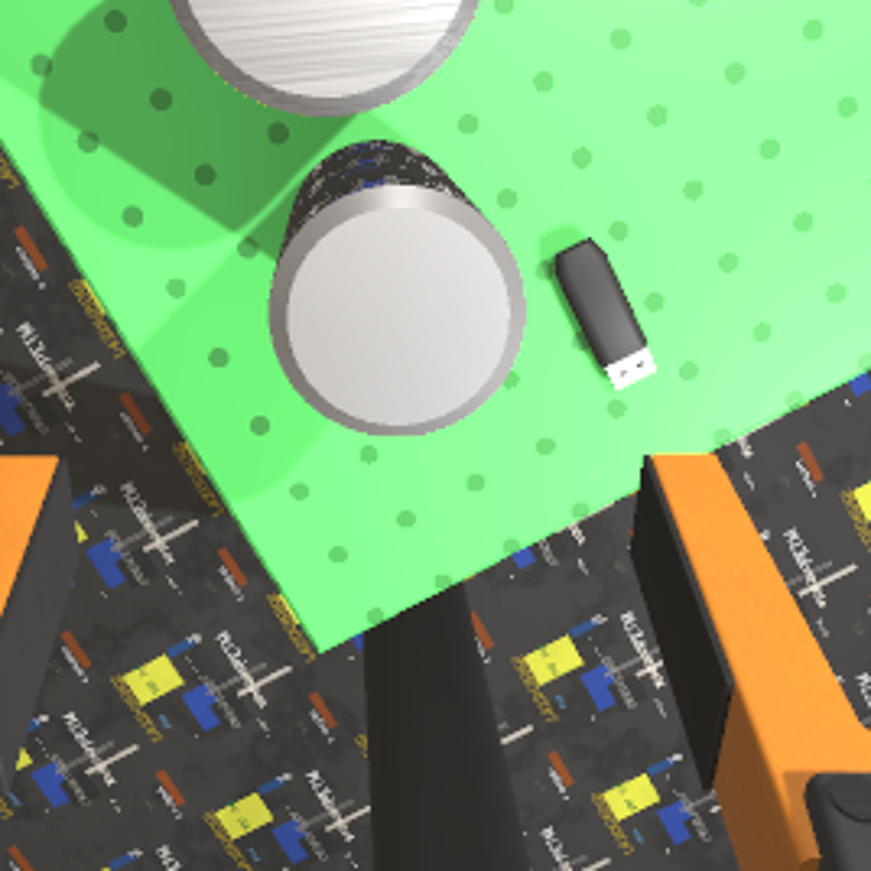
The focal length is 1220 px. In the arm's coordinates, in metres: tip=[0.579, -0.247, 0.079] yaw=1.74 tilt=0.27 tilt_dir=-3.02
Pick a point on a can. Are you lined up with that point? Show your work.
Can: at (394, 294)
Going straight down, the gripper lands at: (347, 327)
Error right in the image ~ 0.010 m
Error up in the image ~ 0.006 m
Image right, in the arm's axes = (cos(yaw), sin(yaw)) = (cos(1.74), sin(1.74)) = (-0.168, 0.986)
Image up, in the arm's axes = (-sin(yaw), cos(yaw)) = (-0.986, -0.168)
Move = error right * image right + error up * image up = 0.010 * (-0.168, 0.986) + 0.006 * (-0.986, -0.168) = (-0.008, 0.009) m
Goal = tip + move = (0.579, -0.247) + (-0.008, 0.009) = (0.571, -0.238) m
Distance to move = sqrt((-0.008)**2 + 0.009**2) = 0.012 m
Lined up (within 0.02 m)? 0.012 < 0.02, so yes
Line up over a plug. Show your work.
Plug: at (602, 313)
Going straight down, the gripper lands at: (347, 327)
Error right in the image ~ 0.080 m
Error up in the image ~ -0.024 m
Image right, in the arm's axes = (cos(yaw), sin(yaw)) = (cos(1.74), sin(1.74)) = (-0.168, 0.986)
Image up, in the arm's axes = (-sin(yaw), cos(yaw)) = (-0.986, -0.168)
Move = error right * image right + error up * image up = 0.080 * (-0.168, 0.986) + (-0.024) * (-0.986, -0.168) = (0.010, 0.083) m
Goal = tip + move = (0.579, -0.247) + (0.010, 0.083) = (0.589, -0.164) m
Distance to move = sqrt(0.010**2 + 0.083**2) = 0.084 m
Already lined up (within 0.02 m)? 0.084 >= 0.02, so no
